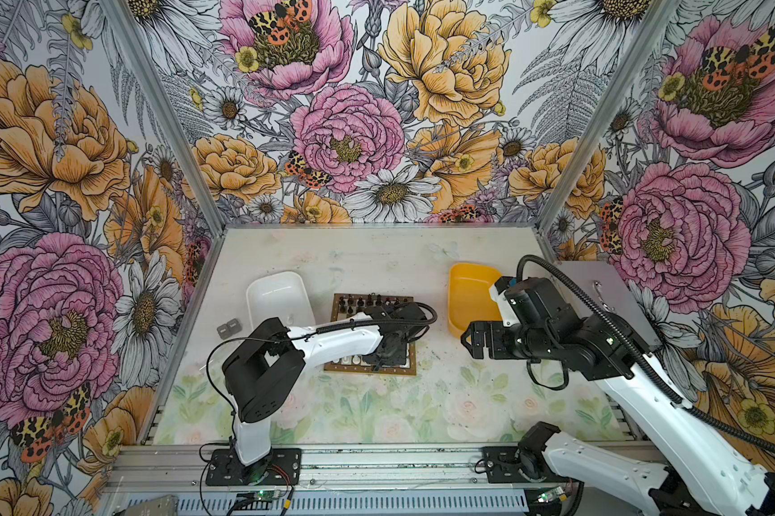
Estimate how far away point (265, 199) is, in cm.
120.4
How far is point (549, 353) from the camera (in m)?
0.503
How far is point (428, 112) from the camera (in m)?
0.973
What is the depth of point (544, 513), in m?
0.697
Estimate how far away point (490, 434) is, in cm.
80.4
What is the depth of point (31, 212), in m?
0.572
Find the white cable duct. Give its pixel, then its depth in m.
(492, 504), 0.713 m
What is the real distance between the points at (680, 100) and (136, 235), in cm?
128.7
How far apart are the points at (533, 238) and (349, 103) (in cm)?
79.9
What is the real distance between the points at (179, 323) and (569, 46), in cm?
130.8
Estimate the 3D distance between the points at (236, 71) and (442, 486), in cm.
110.4
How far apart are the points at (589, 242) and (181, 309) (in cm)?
126.9
